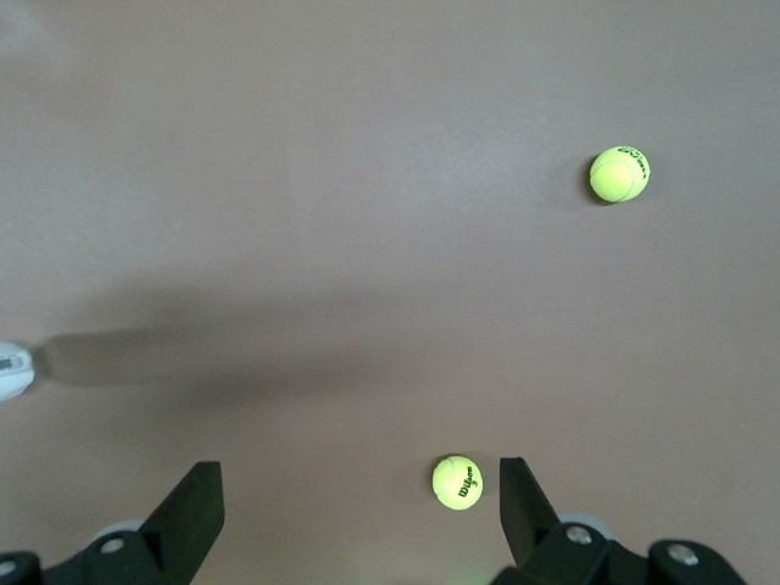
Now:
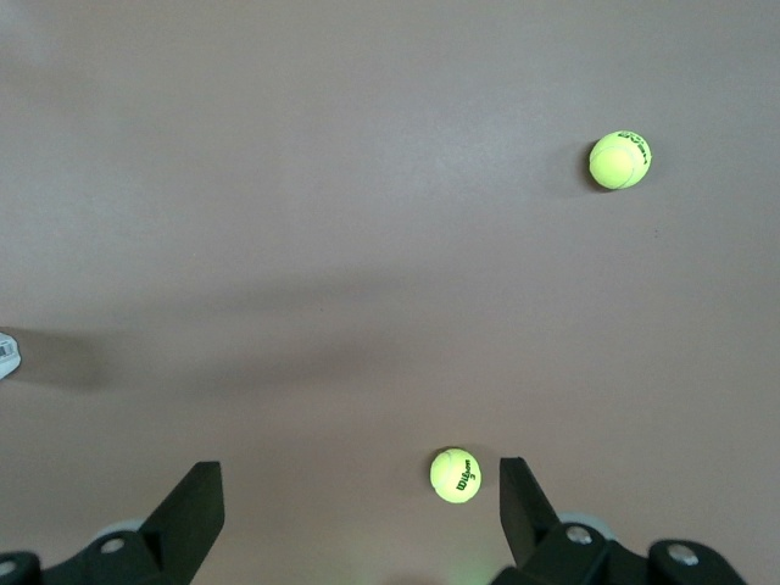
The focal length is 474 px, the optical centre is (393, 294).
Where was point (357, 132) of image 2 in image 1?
[365, 144]
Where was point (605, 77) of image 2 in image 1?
[605, 94]
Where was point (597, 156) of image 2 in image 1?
[598, 170]
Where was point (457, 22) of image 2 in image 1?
[463, 40]
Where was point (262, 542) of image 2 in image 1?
[264, 548]
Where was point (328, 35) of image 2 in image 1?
[338, 51]
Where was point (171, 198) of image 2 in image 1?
[182, 205]
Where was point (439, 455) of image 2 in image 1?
[441, 462]
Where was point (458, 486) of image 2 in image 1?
[460, 493]
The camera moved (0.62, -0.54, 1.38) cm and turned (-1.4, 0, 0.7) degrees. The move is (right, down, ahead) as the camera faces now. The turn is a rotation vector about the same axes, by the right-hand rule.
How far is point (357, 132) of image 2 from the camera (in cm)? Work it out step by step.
Same point in image 1: (365, 144)
Lens distortion: small
With the camera's turn undone = (365, 144) rotated by (1.4, 0, -0.7) degrees = (363, 132)
Parallax in x = 363 − 357 = 6 px, too small to triangulate
Depth by eye ≈ 59.4 cm
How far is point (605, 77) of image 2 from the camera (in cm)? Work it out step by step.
Same point in image 1: (605, 94)
Lens distortion: small
With the camera's turn undone = (605, 94) rotated by (1.4, 0, -0.7) degrees = (605, 78)
Parallax in y = 78 − 77 = 1 px, too small to triangulate
Depth by eye ≈ 57.7 cm
